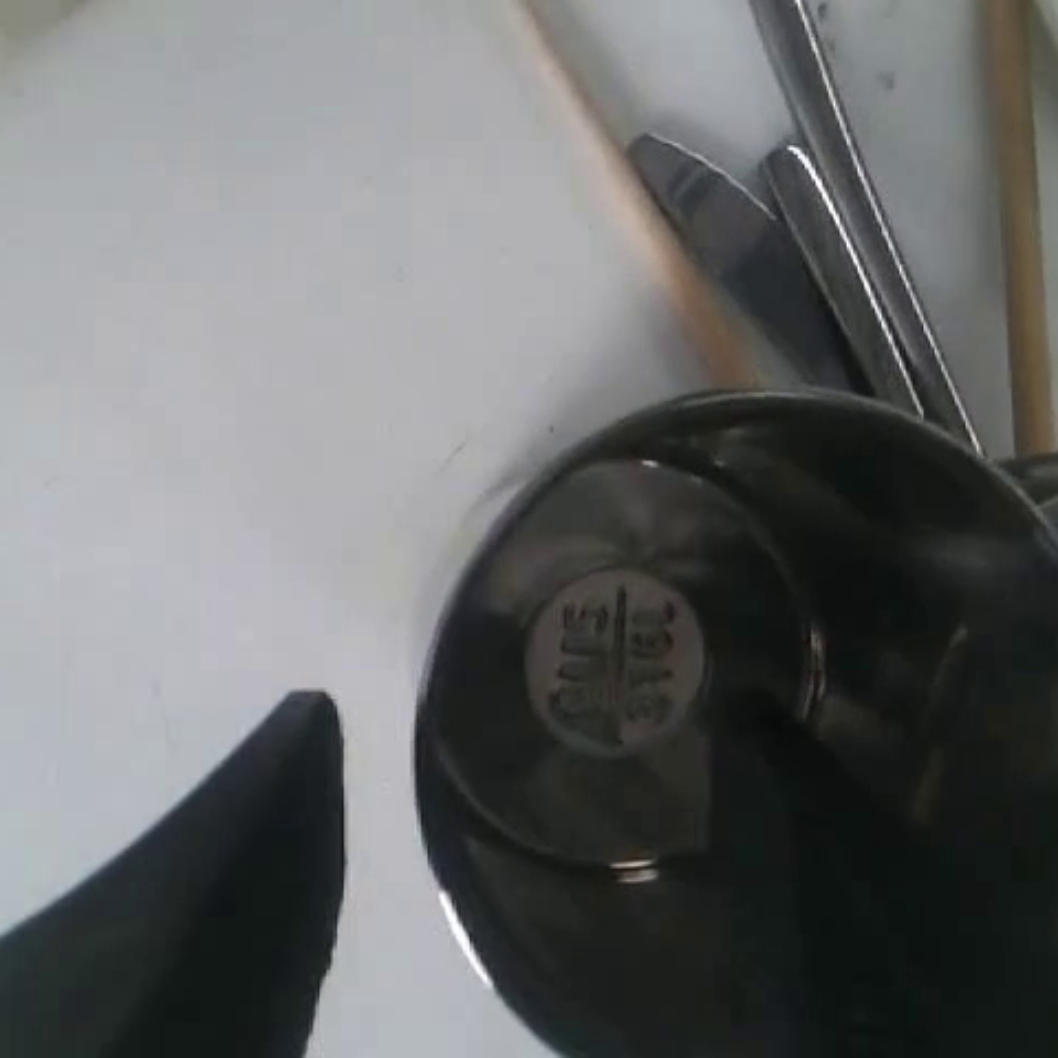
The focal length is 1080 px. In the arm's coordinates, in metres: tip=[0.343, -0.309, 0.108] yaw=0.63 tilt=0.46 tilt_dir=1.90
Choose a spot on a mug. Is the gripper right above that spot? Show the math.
Mug: pixel (616, 660)
Spot straight below the gripper: (463, 691)
Offset right in the image ≈ 0.029 m
Offset up in the image ≈ 0.005 m
Image right, in the arm's axes = (cos(yaw), sin(yaw)) = (cos(0.63), sin(0.63)) = (0.808, 0.589)
Image up, in the arm's axes = (-sin(yaw), cos(yaw)) = (-0.589, 0.808)
Move = offset right · image right + offset up · image up = 0.029 · (0.808, 0.589) + 0.005 · (-0.589, 0.808) = (0.020, 0.021) m
Target = tip + move = (0.343, -0.309) + (0.020, 0.021) = (0.363, -0.288) m
Distance to move = √(0.020² + 0.021²) = 0.029 m
Lined up (within 0.02 m)? 0.029 ≥ 0.02, so no
